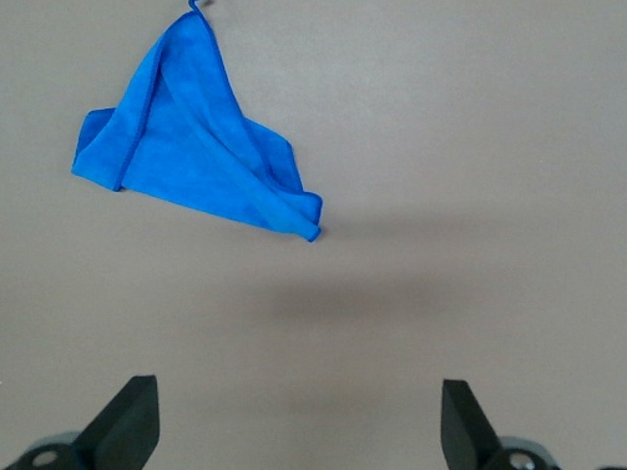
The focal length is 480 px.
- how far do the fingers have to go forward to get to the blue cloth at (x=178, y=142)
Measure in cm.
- The approach-axis offset between the TCP and the blue cloth at (x=178, y=142) is 38.7 cm.
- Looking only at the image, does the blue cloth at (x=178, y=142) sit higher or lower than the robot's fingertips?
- In the image, the blue cloth at (x=178, y=142) appears higher than the robot's fingertips.
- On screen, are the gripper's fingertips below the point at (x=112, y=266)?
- Yes.
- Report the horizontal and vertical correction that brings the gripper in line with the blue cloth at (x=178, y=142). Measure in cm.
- In the plane normal to the approach direction, the tool must move to align with the blue cloth at (x=178, y=142) by 16.0 cm left and 9.5 cm up.
